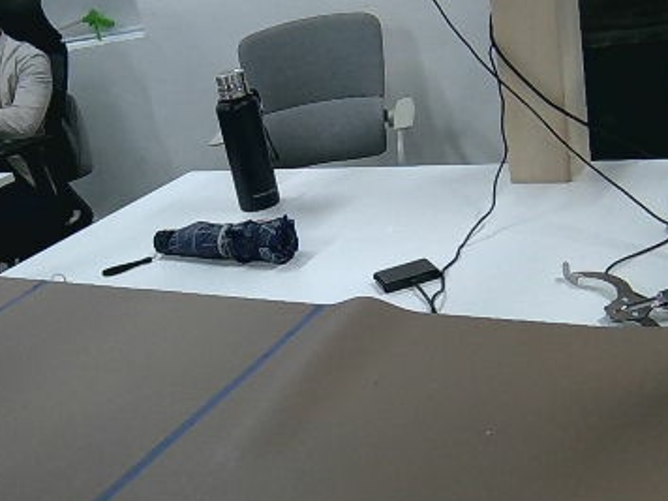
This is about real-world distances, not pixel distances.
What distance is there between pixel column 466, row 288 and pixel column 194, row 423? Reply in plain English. ~46.8cm
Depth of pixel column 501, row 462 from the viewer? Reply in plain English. Close to 53.6cm.
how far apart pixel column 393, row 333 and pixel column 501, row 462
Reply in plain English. The distance is about 20.9cm.
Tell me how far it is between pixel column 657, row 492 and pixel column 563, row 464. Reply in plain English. That's roughly 5.8cm.
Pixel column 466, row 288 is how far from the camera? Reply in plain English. I'd say 103.0cm.
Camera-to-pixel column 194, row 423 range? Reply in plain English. Estimated at 65.4cm.
